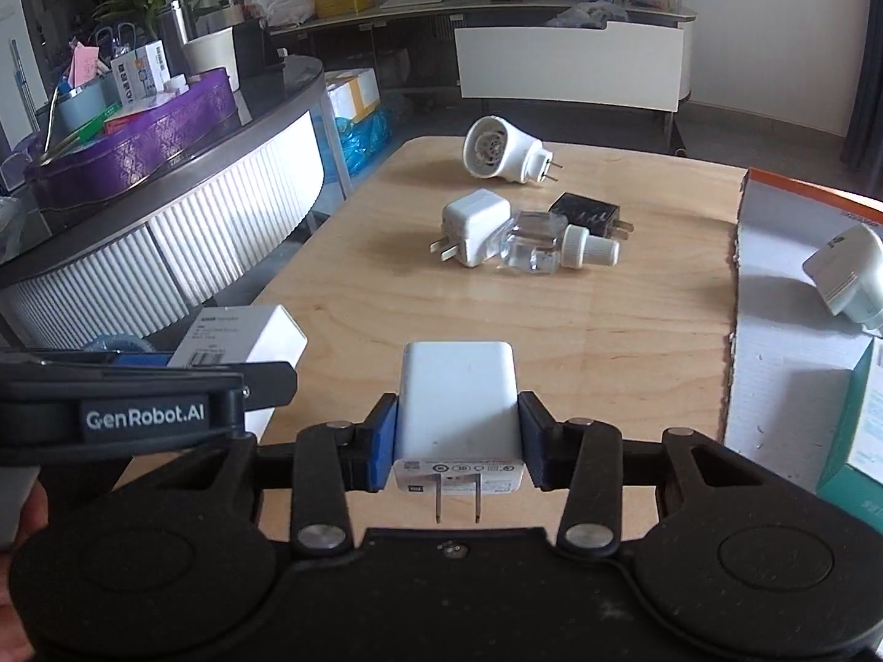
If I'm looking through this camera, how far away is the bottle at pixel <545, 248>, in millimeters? 280 millimeters.
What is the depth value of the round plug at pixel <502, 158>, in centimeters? 36.2 centimeters.
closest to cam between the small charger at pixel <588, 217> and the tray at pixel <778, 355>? The tray.
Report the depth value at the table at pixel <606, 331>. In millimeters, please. 253 millimeters.
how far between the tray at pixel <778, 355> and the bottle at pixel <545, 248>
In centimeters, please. 16.0 centimeters.
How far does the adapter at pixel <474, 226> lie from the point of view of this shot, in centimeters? 28.7 centimeters.
